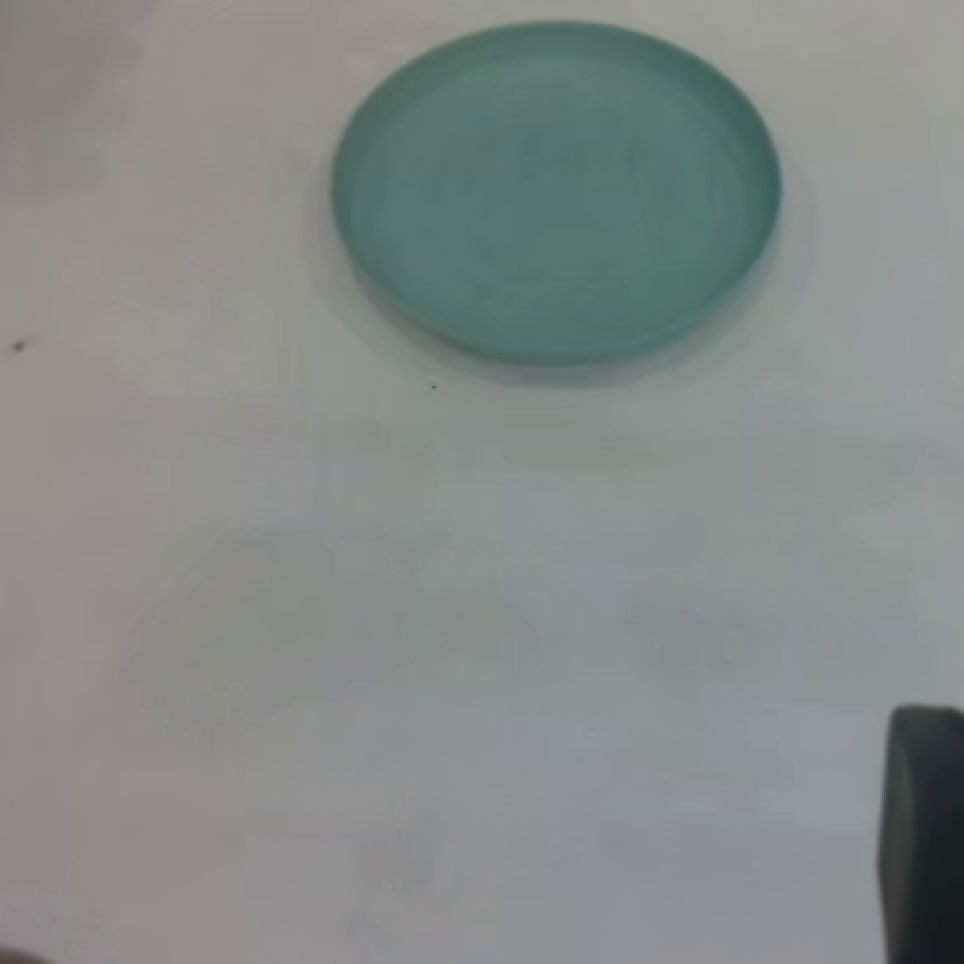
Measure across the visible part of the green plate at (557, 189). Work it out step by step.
True size ≈ 20.6 cm
Opposite edges: (334, 191), (780, 191)
Size in the image = 780 − 334 = 446 px
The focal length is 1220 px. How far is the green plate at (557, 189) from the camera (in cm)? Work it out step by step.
Distance = focal length × true size / size in the image = 1220 × 20.6 / 446 = 56.3 cm
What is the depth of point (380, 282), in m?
0.54
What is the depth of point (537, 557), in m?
0.48
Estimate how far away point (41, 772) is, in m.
0.44
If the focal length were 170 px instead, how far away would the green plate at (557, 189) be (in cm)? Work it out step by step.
Distance = focal length × true size / size in the image = 170 × 20.6 / 446 = 7.9 cm
